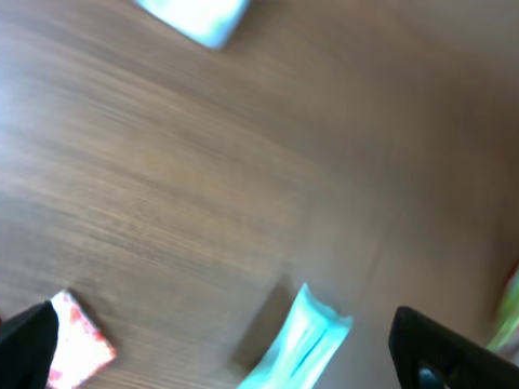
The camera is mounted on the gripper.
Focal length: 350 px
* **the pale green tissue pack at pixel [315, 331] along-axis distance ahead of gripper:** 8.0 in.
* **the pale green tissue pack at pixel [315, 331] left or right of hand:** Right.
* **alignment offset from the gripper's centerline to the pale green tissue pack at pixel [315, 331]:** Right 3.7 in, then down 8.4 in.
